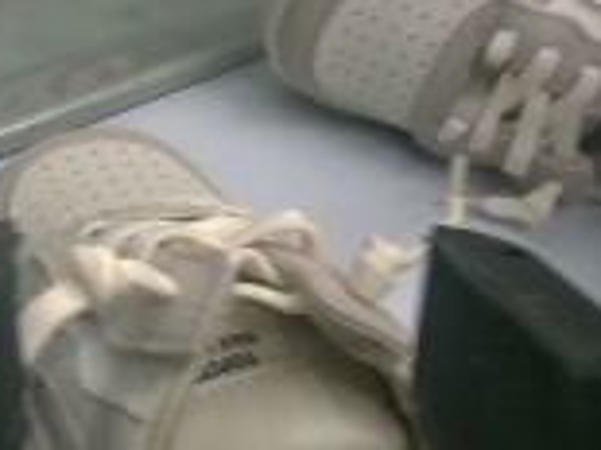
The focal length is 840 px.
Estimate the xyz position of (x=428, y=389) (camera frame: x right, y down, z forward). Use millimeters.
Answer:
(15, 20, 103)

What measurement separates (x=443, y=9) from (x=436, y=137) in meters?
0.040

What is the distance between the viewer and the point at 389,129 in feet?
0.988

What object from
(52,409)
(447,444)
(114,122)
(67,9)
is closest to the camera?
(447,444)

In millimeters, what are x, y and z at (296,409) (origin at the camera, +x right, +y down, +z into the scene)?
(-1, 30, 138)

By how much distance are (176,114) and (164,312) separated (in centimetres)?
16.9

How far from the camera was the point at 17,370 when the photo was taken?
91mm

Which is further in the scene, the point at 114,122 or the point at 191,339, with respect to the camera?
the point at 114,122

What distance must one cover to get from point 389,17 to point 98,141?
10.3 centimetres

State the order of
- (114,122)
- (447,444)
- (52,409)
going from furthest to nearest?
(114,122), (52,409), (447,444)

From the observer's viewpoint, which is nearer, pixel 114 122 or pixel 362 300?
pixel 362 300

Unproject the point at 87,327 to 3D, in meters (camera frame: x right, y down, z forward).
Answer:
(-0.030, 0.015, 0.116)

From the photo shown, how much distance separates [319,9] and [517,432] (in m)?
0.191

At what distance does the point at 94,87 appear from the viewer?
25.8cm

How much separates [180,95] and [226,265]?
171 millimetres

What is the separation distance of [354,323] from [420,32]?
5.89 inches

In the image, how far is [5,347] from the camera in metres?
0.087

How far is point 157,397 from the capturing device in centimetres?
10.8

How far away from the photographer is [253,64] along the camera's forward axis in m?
0.305

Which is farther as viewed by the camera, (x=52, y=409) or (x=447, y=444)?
(x=52, y=409)

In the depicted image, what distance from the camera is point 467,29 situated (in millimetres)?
256

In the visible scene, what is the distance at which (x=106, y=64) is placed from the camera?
0.269 meters

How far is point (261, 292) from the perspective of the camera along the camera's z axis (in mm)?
129
